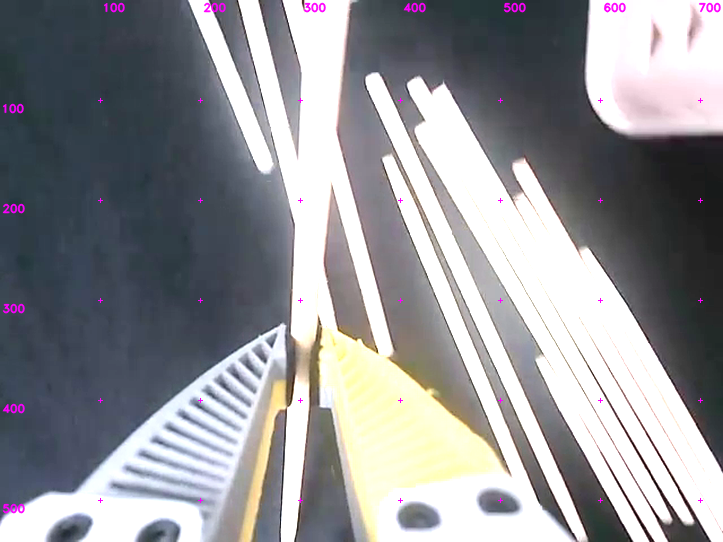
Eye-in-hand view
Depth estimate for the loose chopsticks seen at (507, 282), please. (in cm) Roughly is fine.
In this image, the depth of the loose chopsticks seen at (507, 282) is roughly 19 cm.
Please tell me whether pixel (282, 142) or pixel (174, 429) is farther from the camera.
As for pixel (282, 142) and pixel (174, 429), the farther away is pixel (282, 142).
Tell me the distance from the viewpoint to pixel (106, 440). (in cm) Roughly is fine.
Pixel (106, 440) lies at roughly 20 cm from the camera.
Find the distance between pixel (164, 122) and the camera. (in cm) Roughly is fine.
From the lens, pixel (164, 122) is about 17 cm away.
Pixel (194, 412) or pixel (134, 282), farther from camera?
In this photo, of pixel (194, 412) and pixel (134, 282), the more distant one is pixel (134, 282).
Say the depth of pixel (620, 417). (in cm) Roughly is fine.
The estimated depth of pixel (620, 417) from the camera is 20 cm.
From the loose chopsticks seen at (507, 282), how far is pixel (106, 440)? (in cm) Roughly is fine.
The loose chopsticks seen at (507, 282) and pixel (106, 440) are 16 cm apart.
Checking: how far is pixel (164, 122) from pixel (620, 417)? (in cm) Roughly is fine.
The straight-line distance between pixel (164, 122) and pixel (620, 417) is 20 cm.
